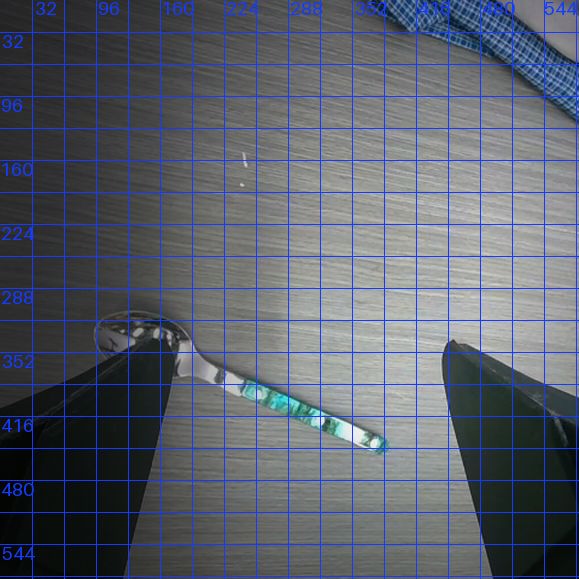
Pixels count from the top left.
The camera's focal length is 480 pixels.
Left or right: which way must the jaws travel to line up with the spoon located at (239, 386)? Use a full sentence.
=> Relative to my fingers, the spoon located at (239, 386) is on my left.
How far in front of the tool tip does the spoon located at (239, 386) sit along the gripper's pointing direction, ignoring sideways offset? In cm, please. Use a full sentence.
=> For the fingertips to be even with the spoon located at (239, 386), the arm must advance 7.3 cm.
